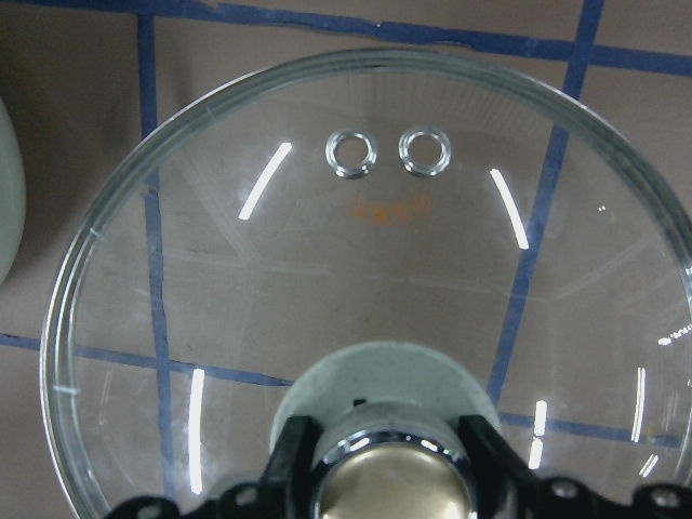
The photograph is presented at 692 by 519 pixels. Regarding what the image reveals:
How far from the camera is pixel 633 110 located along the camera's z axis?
271mm

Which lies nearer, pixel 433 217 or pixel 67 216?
pixel 433 217

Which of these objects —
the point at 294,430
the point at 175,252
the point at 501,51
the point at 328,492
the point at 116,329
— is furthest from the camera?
the point at 116,329

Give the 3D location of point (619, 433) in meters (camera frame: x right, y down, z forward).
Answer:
(0.184, 0.118, 0.340)

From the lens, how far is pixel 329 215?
0.288 meters

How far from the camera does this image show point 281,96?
23.3cm

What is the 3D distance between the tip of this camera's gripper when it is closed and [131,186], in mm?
125

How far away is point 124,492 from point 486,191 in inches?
8.66

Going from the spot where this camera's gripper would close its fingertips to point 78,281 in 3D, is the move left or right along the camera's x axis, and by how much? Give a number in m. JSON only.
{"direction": "left", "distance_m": 0.110}

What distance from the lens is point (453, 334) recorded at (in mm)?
319

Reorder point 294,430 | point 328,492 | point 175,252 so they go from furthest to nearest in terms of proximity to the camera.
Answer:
point 175,252
point 294,430
point 328,492

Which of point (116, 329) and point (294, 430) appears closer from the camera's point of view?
point (294, 430)

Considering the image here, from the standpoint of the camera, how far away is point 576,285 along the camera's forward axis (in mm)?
309

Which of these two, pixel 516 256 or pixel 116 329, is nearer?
pixel 516 256

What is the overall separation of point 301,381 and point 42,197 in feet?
0.883

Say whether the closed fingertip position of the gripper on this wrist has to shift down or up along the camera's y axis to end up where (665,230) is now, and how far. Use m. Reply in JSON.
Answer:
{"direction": "up", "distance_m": 0.068}

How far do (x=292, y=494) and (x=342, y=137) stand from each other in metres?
0.176

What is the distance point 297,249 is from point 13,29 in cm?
20.8

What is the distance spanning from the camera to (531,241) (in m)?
0.290

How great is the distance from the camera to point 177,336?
0.337 meters

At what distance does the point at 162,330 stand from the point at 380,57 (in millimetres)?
236

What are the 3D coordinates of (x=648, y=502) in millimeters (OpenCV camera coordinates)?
(60, 49, 100)

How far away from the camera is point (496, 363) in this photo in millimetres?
333

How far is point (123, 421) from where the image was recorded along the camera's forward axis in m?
0.344

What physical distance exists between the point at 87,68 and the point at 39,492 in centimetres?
36.8

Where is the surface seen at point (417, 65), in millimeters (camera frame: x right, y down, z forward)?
(25, -71, 183)

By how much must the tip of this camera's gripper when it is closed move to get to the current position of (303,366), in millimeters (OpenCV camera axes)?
(-43, 15, 185)
